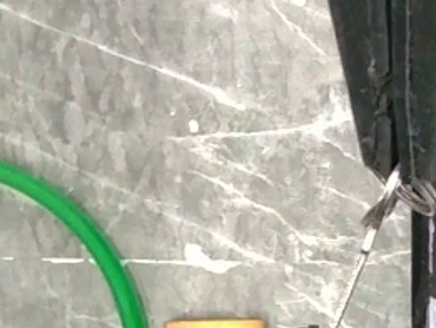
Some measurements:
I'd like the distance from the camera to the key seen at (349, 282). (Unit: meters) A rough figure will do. 0.41 m
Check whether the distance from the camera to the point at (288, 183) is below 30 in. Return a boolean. True
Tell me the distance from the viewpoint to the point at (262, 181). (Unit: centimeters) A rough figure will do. 44 cm
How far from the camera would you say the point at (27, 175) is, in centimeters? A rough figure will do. 45 cm
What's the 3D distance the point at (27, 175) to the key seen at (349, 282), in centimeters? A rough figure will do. 20 cm
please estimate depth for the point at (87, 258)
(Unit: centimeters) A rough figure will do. 44 cm
